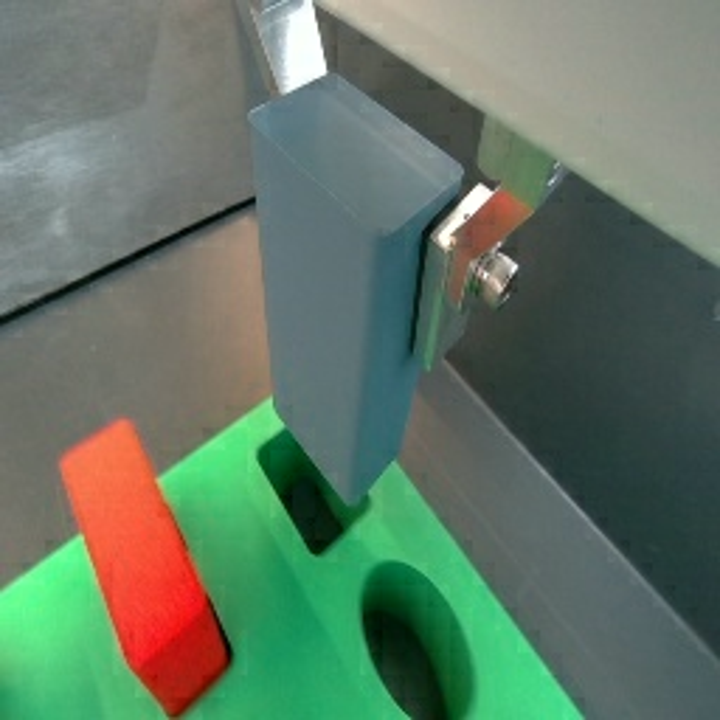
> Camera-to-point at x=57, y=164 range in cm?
Approximately 32.2 centimetres.
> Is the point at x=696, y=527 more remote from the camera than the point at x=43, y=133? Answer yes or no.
No.
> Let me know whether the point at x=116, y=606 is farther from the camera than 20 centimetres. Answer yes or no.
No.
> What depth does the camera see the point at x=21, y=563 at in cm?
Approximately 22.7 centimetres.
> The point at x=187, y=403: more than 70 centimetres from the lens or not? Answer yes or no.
No.
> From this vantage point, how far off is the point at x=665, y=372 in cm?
Approximately 22.9 centimetres.
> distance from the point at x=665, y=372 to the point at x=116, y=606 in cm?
Approximately 26.0 centimetres.
